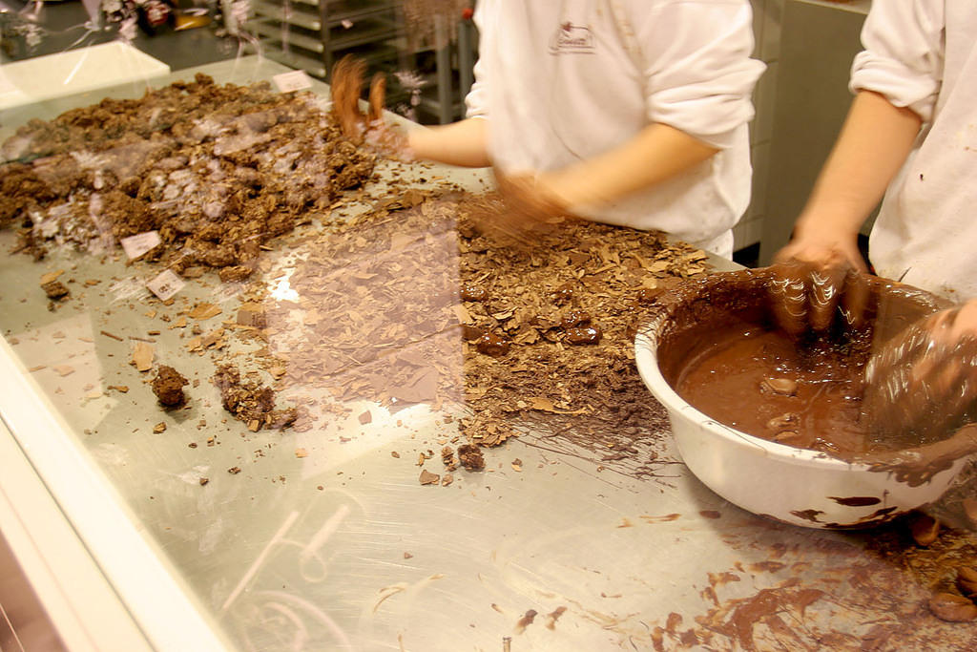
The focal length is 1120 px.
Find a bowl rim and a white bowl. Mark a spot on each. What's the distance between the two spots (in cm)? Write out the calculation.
Bowl rim: pixel (734, 434), depth ≈ 116.6 cm
White bowl: pixel (781, 463), depth ≈ 114.9 cm
Difference across the image ≈ 5.4 cm
Depth difference = 116.6 − 114.9 = 1.7 cm
Straight-line distance = √(difference across the image² + depth difference²) = √(5.4² + 1.7²) = 5.7 cm
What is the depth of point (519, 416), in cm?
145.7
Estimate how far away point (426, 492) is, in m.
1.36
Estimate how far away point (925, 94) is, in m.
1.39
